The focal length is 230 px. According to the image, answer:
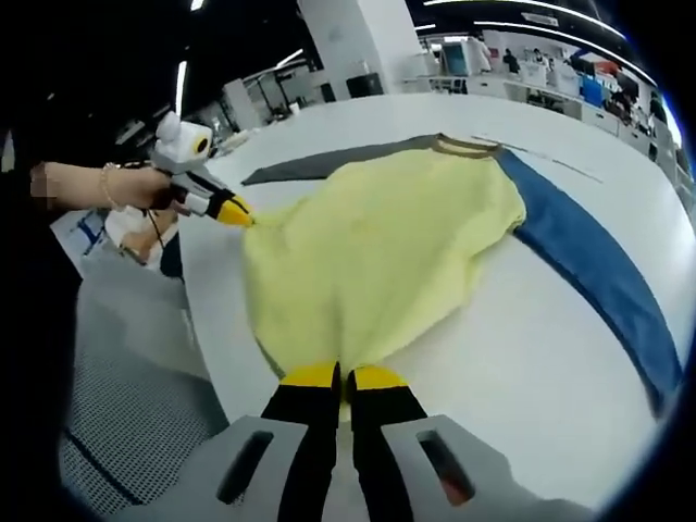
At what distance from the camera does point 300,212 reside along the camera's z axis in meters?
0.289

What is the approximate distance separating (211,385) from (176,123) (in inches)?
12.48

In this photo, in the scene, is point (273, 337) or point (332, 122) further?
point (332, 122)

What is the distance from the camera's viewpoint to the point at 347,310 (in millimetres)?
163

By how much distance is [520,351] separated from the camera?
11.8 centimetres

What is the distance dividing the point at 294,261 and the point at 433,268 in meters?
0.135

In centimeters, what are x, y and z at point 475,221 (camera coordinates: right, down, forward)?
(12.3, -3.8, 18.7)

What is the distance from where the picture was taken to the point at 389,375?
9.0 centimetres

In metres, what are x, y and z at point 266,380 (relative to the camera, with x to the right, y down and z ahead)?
(-0.063, 0.098, 0.167)

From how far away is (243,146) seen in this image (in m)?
1.114

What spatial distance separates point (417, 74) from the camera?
1802 millimetres

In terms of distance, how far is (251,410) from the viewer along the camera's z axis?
149 mm

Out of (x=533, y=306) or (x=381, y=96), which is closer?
(x=533, y=306)

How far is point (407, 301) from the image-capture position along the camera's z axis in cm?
14.6

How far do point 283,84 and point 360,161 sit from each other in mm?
6172

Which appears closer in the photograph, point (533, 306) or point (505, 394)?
point (505, 394)

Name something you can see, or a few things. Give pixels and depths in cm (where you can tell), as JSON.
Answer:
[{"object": "blue sleeve", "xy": [587, 272]}, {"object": "grey mesh floor mat", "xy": [131, 380]}, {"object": "white worktop", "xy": [566, 360]}, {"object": "yellow garment", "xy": [375, 256], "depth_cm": 19.9}, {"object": "white pillar", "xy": [359, 44]}]

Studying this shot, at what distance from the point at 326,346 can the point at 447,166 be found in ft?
0.948
